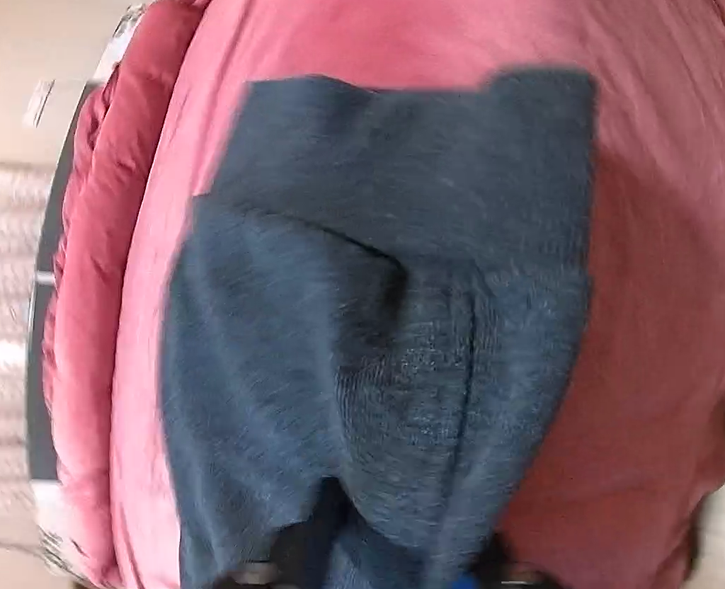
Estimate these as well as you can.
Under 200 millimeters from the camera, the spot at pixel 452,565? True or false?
true
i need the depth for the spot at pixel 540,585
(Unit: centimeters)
6.2 centimeters
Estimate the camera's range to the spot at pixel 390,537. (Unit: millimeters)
84 millimeters
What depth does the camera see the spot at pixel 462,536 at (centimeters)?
7.7 centimeters
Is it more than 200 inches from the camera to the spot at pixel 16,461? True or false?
false
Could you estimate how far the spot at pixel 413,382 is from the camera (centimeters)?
8.9 centimeters
